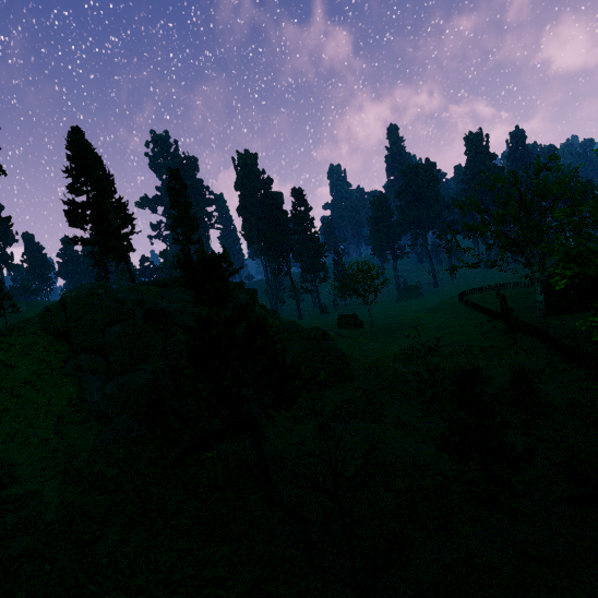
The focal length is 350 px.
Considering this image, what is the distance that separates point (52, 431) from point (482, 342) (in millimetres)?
38182

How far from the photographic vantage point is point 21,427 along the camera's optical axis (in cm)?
2088

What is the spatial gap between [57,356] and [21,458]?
7047 millimetres

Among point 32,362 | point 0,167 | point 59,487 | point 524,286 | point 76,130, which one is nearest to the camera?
point 59,487

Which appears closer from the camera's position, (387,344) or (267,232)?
(387,344)

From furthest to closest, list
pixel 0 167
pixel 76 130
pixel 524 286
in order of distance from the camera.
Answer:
pixel 524 286 > pixel 0 167 > pixel 76 130

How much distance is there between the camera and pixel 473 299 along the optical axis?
206 ft

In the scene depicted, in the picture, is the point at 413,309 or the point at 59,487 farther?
the point at 413,309

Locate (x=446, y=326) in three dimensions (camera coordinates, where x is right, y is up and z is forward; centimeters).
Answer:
(1963, -367, 4718)

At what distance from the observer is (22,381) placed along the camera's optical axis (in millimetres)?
22478

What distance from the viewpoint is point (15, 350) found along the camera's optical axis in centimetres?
2425

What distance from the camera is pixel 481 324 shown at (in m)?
44.5

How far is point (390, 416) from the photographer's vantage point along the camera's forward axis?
23728 mm

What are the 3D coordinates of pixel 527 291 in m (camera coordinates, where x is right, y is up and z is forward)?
(42.50, 1.36, 66.67)

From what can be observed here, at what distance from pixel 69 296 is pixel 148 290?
12.6 m

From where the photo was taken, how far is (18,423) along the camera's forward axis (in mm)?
20976

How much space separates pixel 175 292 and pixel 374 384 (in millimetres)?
22704

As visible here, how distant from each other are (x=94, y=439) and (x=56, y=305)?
35.1 ft

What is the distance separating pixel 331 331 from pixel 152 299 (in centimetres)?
2368

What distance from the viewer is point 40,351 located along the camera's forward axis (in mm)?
24135

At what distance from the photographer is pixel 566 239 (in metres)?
31.9

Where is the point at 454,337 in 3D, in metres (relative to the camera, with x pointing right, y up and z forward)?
(17.88, -4.44, 40.89)

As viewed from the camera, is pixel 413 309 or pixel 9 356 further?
pixel 413 309
